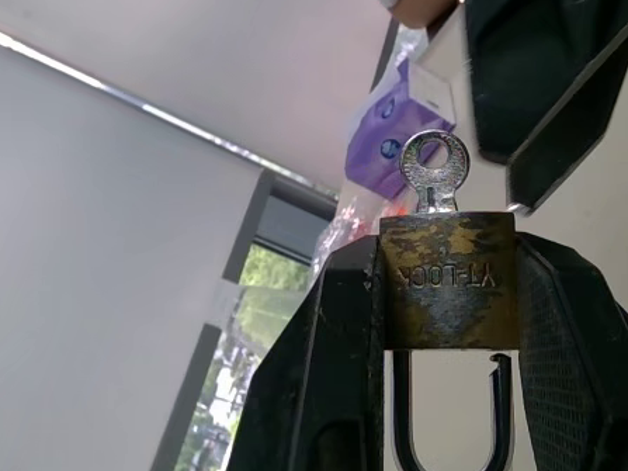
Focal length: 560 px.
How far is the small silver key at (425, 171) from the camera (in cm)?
10.9
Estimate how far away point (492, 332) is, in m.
0.09
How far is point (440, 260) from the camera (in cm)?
9.4
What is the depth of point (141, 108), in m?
1.03
